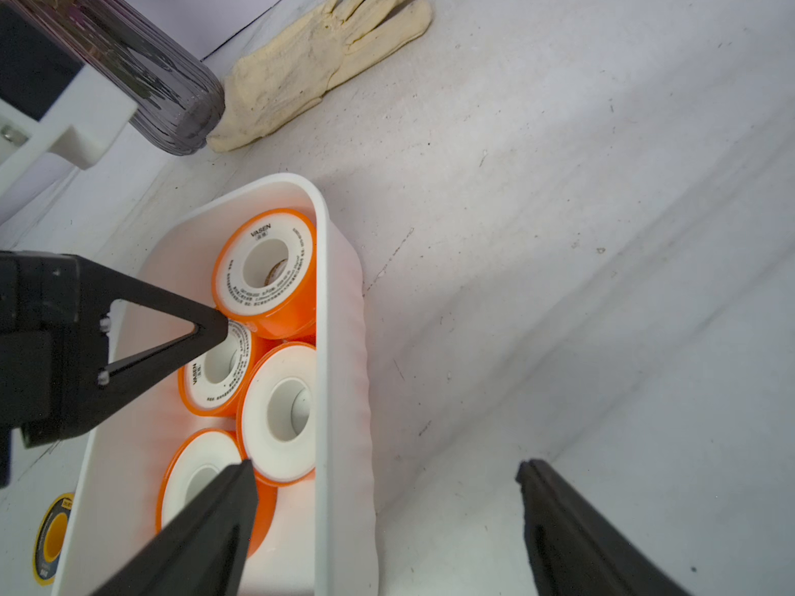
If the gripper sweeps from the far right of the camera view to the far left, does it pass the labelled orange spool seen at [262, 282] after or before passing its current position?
after
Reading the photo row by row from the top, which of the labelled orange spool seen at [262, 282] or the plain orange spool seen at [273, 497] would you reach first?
the labelled orange spool
